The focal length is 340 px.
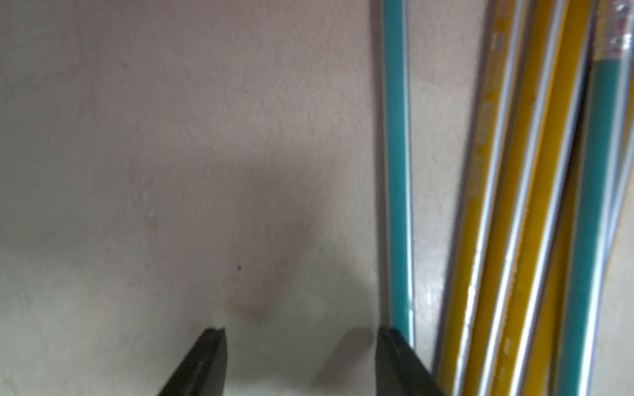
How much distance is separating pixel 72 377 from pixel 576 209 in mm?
154

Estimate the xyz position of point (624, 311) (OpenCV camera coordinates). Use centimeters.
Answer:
(8.6, 2.9, 10.3)

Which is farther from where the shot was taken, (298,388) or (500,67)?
(298,388)

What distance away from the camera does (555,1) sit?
0.08 m

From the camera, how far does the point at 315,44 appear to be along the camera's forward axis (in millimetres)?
90

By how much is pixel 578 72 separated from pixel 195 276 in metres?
0.12

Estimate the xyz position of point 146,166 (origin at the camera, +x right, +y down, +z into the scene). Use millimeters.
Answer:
(-51, -9, 98)

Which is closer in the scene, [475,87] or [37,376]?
[475,87]

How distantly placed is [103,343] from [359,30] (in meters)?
0.12

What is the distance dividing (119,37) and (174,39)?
0.02 metres

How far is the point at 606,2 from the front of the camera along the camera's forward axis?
8.1cm

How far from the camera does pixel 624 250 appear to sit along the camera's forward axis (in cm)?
9.9

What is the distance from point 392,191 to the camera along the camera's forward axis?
0.314 ft

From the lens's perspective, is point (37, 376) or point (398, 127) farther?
point (37, 376)

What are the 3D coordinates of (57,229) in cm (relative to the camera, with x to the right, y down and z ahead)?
(-8.0, 0.9, 10.3)

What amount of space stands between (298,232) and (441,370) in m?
0.06

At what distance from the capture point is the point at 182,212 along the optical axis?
101 mm

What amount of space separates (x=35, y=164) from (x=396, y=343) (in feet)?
0.37

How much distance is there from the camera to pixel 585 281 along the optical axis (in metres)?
0.09

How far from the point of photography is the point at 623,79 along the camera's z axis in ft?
0.27

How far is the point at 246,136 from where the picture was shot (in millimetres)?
96
